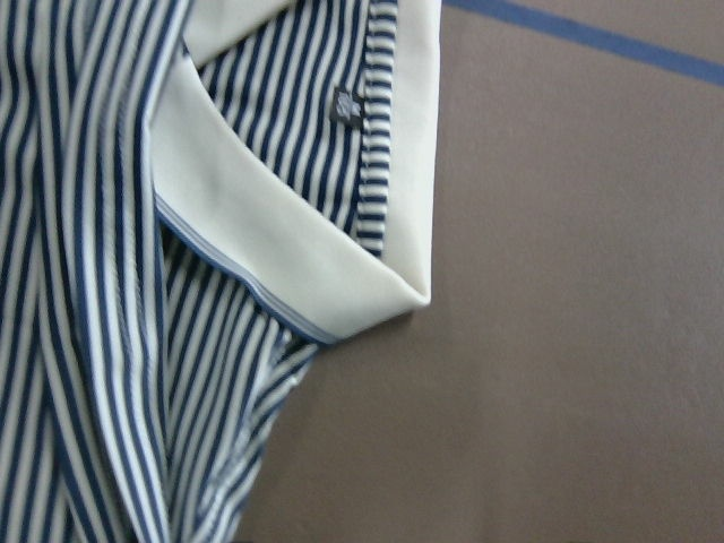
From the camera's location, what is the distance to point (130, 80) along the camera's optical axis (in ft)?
0.611

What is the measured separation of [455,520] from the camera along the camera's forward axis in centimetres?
19.6

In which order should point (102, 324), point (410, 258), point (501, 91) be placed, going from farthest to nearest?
point (501, 91) → point (410, 258) → point (102, 324)

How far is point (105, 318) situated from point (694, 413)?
0.754 ft

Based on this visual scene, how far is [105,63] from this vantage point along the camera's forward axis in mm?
186

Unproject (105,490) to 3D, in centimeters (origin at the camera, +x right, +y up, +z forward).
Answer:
(-8.4, -7.2, 17.0)

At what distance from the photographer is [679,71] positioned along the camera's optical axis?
0.235 m

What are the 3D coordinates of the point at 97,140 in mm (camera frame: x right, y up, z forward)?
(-93, 45, 182)

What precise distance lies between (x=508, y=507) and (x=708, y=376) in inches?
4.01

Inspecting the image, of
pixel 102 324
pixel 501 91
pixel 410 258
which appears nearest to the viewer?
pixel 102 324

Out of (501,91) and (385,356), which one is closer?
(385,356)

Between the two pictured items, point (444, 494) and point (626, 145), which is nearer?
point (444, 494)

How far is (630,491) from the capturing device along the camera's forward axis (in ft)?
0.679

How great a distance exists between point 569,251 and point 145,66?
0.178 m

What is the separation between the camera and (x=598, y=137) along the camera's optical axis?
0.738 feet

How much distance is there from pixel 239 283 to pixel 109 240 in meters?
0.046

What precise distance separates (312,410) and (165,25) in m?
0.151

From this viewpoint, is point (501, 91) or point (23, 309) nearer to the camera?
point (23, 309)

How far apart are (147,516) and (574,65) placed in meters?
0.242

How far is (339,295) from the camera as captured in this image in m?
0.191

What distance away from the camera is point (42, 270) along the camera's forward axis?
0.178 meters

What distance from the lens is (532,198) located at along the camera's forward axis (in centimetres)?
21.7

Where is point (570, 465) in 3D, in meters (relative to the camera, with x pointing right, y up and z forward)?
(0.081, -0.077, 0.205)
